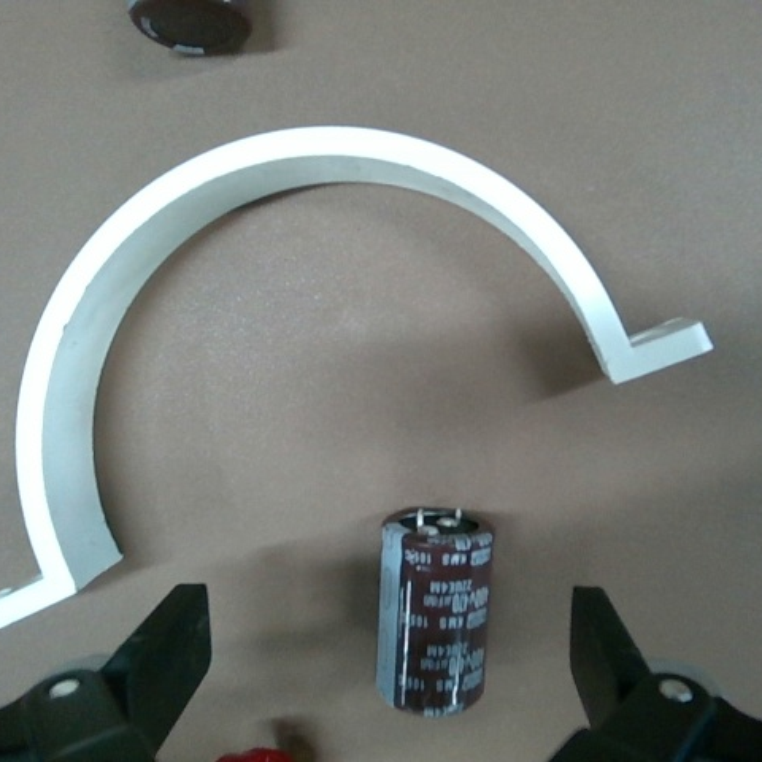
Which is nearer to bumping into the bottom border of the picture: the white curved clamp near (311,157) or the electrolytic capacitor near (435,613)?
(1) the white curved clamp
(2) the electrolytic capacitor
2
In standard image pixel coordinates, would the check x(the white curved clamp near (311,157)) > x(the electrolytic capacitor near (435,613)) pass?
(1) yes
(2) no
2
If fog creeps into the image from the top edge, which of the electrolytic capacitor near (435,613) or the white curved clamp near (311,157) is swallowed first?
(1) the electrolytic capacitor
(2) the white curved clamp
2
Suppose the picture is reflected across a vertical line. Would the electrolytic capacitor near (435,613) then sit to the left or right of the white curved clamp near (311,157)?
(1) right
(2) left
2
